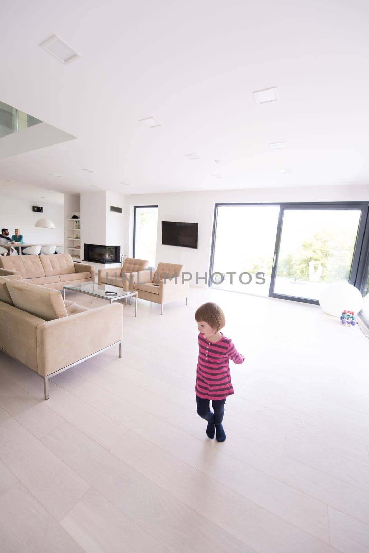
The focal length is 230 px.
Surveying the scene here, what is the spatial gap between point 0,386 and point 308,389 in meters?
2.96

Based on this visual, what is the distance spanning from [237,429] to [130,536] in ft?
3.15

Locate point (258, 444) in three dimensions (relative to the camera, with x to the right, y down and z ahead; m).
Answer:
(0.53, 1.21, 1.67)

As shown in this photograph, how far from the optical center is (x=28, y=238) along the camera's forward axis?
426 inches

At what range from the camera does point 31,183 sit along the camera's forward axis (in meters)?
7.07

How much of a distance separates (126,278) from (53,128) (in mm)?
2760

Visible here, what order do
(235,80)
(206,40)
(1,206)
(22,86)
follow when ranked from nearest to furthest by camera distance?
(206,40) < (235,80) < (22,86) < (1,206)

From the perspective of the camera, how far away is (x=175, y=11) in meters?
1.34

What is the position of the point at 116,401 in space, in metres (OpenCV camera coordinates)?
(-0.59, 1.08, 2.01)

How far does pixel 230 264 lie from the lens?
693 centimetres

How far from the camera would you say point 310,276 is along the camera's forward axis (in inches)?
219

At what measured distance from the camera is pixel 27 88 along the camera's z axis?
2229mm

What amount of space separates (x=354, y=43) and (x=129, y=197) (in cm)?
747

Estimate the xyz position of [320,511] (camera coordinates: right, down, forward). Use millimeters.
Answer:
(740, 1280, 1263)

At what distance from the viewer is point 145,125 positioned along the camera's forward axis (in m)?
2.74

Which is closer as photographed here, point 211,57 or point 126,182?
point 211,57

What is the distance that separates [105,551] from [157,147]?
3.94 meters

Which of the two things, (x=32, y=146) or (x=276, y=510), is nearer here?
(x=276, y=510)

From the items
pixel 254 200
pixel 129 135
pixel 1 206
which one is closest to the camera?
pixel 129 135

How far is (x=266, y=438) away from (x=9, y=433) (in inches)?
72.6

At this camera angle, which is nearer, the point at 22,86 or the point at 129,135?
the point at 22,86

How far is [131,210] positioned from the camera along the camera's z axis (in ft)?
27.0

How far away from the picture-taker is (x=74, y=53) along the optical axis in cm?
172
